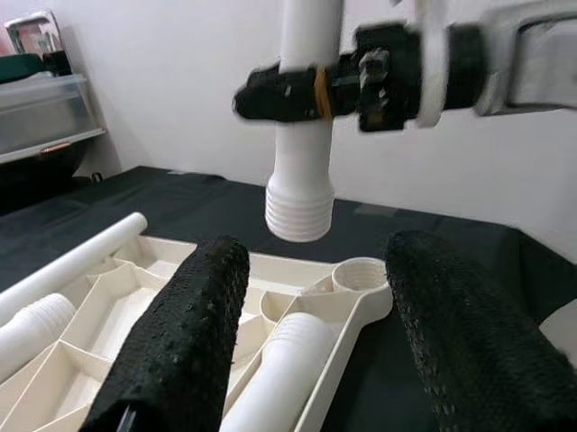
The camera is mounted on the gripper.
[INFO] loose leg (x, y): [279, 368]
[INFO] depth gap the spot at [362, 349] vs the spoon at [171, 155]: spoon not visible
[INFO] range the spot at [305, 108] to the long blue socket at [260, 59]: not in this picture
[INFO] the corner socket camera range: 32.5 cm
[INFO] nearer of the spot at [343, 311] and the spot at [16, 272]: the spot at [343, 311]
